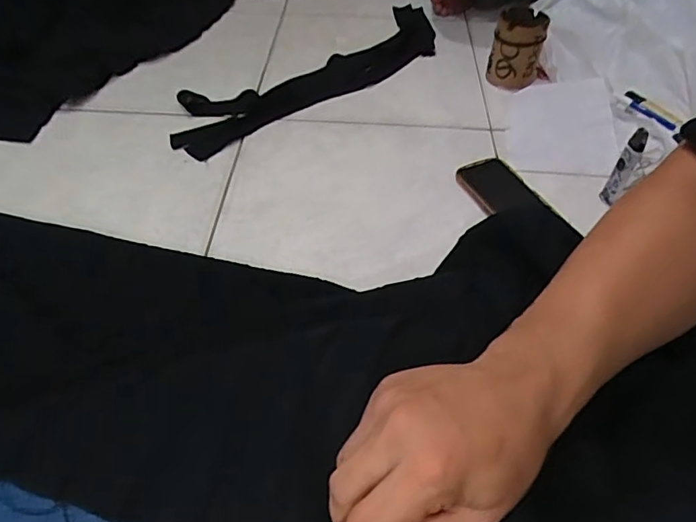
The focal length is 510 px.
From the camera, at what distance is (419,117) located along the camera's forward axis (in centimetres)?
84.0

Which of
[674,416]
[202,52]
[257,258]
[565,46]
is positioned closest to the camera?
[674,416]

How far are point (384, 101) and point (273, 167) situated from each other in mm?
250

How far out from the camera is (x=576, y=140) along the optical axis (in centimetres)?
79.8

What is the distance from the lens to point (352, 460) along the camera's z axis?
0.862ft

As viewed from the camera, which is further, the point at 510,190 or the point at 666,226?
the point at 510,190

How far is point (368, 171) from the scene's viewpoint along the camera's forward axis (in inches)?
29.63

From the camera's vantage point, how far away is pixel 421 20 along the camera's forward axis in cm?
104.6

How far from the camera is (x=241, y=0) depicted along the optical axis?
108.0 centimetres

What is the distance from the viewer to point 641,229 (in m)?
0.328

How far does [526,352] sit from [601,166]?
1.860ft

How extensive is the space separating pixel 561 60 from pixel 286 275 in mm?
636

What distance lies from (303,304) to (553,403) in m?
0.358

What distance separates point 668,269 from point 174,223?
55.9 centimetres

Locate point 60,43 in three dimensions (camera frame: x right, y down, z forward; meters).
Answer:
(-0.708, -0.536, 1.229)

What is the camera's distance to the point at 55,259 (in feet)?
2.064

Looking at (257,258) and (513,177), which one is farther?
(513,177)

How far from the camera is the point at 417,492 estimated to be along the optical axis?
232mm

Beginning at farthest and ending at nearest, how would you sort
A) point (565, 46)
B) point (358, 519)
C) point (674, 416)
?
point (565, 46)
point (674, 416)
point (358, 519)

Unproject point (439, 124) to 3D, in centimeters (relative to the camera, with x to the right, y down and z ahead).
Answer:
(14.9, -22.4, 83.3)

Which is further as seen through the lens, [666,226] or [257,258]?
[257,258]

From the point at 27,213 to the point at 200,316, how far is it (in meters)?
0.293

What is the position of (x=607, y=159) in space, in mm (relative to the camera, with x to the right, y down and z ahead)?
(382, -149, 758)
